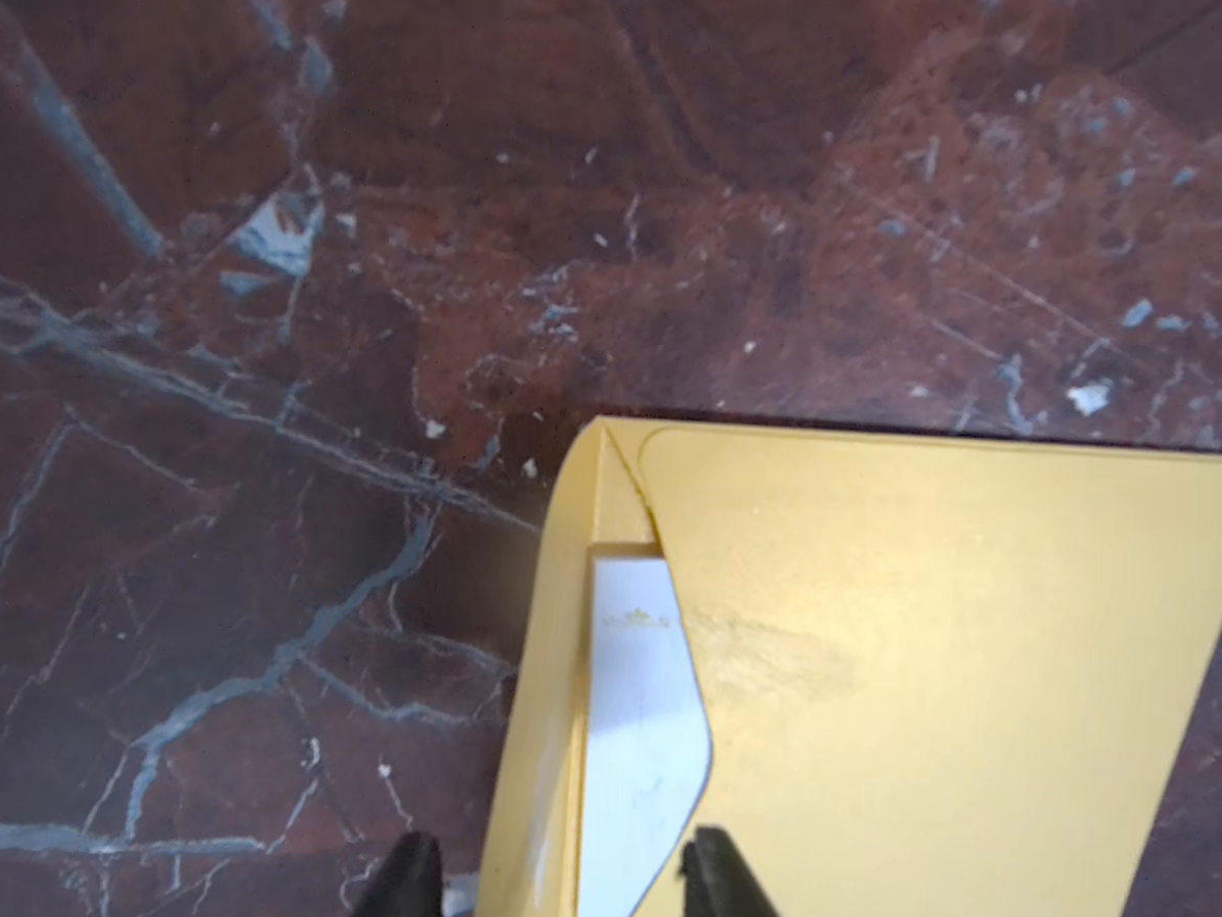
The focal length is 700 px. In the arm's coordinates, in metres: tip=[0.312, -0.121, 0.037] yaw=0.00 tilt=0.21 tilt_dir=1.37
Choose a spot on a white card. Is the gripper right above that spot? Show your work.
White card: pixel (645, 705)
Spot straight below the gripper: (557, 760)
Gap right in the image: about 0.015 m
Gap up in the image: about 0.008 m
Image right, in the arm's axes = (cos(yaw), sin(yaw)) = (cos(0.00), sin(0.00)) = (1.000, 0.000)
Image up, in the arm's axes = (-sin(yaw), cos(yaw)) = (0.000, 1.000)
Move = gap right * image right + gap up * image up = 0.015 * (1.000, 0.000) + 0.008 * (0.000, 1.000) = (0.015, 0.008) m
Goal = tip + move = (0.312, -0.121) + (0.015, 0.008) = (0.327, -0.113) m
Length of the move = sqrt(0.015^2 + 0.008^2) = 0.017 m
Lined up (within 0.02 m)? 0.017 < 0.02, so yes
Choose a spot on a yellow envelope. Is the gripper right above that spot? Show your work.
Yellow envelope: pixel (955, 611)
Spot straight below the gripper: (557, 760)
Gap right in the image: about 0.067 m
Gap up in the image: about 0.022 m
Image right, in the arm's axes = (cos(yaw), sin(yaw)) = (cos(0.00), sin(0.00)) = (1.000, 0.000)
Image up, in the arm's axes = (-sin(yaw), cos(yaw)) = (0.000, 1.000)
Move = gap right * image right + gap up * image up = 0.067 * (1.000, 0.000) + 0.022 * (0.000, 1.000) = (0.067, 0.022) m
Goal = tip + move = (0.312, -0.121) + (0.067, 0.022) = (0.379, -0.099) m
Length of the move = sqrt(0.067^2 + 0.022^2) = 0.071 m
Lined up (within 0.02 m)? 0.071 >= 0.02, so no
